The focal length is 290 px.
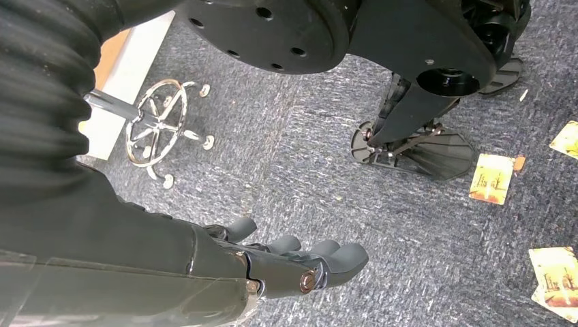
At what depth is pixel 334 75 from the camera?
797 millimetres
